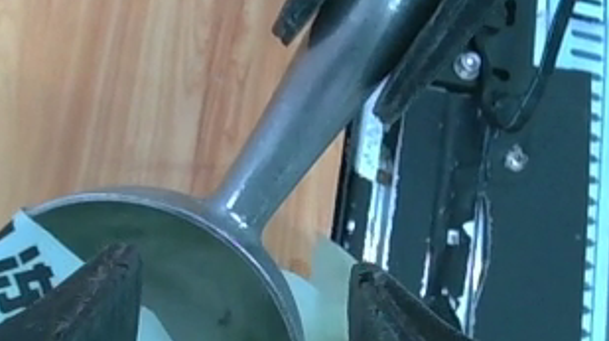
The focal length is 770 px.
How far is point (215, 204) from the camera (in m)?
0.164
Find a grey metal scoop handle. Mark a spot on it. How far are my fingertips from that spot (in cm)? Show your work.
Where the fingertips would meet: at (240, 270), depth ≈ 14.9 cm
Grey metal scoop handle: at (383, 0), depth ≈ 14.1 cm
Forward = object depth - fingertip depth = 14.1 - 14.9 = -0.8 cm
Right of the fingertips ≈ 2.6 cm
Down from the fingertips ≈ -5.0 cm
Distance = √(forward² + right² + down²) = √((-0.8)² + 2.6² + (-5.0)²) = 5.7 cm
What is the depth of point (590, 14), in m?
0.402
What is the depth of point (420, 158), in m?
0.372
